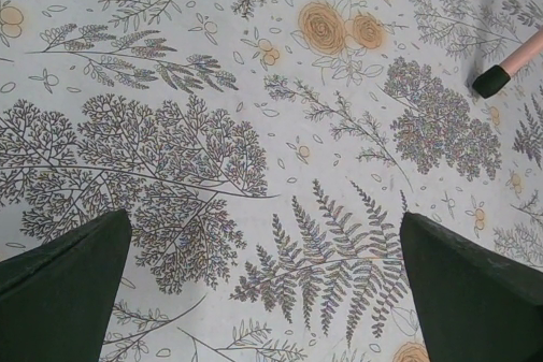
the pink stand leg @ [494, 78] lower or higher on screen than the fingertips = higher
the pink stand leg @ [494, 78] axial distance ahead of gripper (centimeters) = 21.1
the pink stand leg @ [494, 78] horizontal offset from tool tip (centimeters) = right by 18.3
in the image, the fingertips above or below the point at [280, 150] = below
